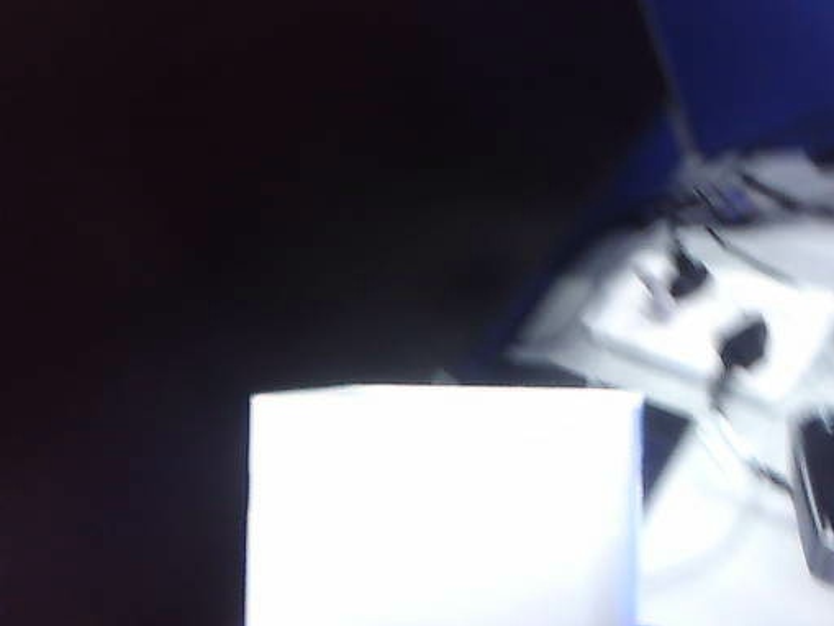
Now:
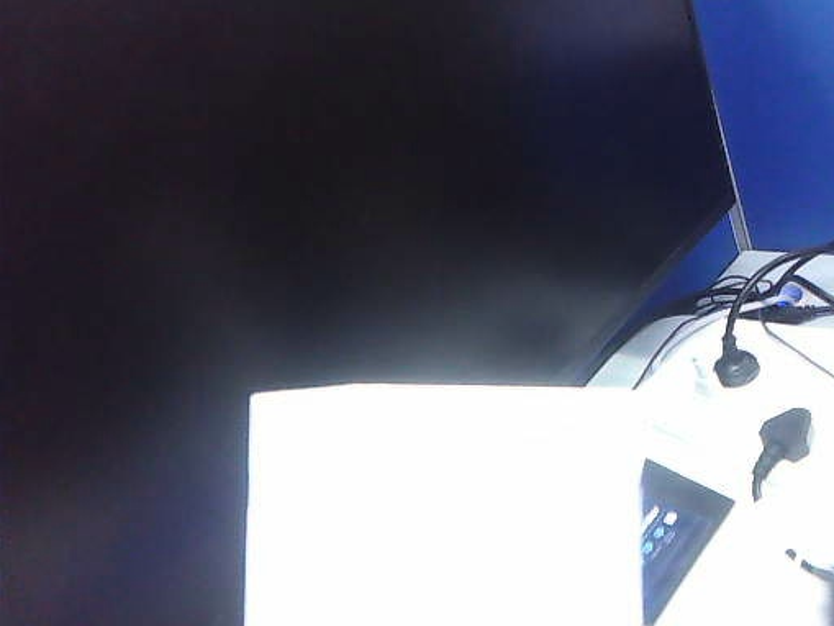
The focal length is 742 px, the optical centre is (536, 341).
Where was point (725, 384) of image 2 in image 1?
[676, 296]
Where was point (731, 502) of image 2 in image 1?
[689, 419]
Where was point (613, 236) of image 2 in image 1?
[542, 148]
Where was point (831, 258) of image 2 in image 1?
[775, 154]
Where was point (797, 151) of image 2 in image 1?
[732, 42]
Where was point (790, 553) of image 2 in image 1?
[754, 465]
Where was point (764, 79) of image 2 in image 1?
out of view
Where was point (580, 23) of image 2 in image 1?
out of view
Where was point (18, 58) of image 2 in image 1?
out of view
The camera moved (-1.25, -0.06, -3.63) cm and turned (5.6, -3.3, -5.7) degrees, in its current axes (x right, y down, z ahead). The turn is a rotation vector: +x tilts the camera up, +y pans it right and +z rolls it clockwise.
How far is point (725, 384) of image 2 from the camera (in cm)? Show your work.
Same point in image 1: (676, 296)
Lens distortion: small
Corrected for the turn = (676, 296) rotated by (-5.6, 3.3, 5.7) degrees = (721, 385)
Disparity in x = 721 − 725 = -4 px, too small to triangulate
Depth by eye ≈ 59.6 cm
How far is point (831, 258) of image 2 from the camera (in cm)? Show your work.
Same point in image 1: (775, 154)
Lens distortion: small
Corrected for the turn = (775, 154) rotated by (-5.6, 3.3, 5.7) degrees = (832, 253)
Disparity in y = 253 − 258 = -5 px, too small to triangulate
Depth by eye ≈ 84.2 cm
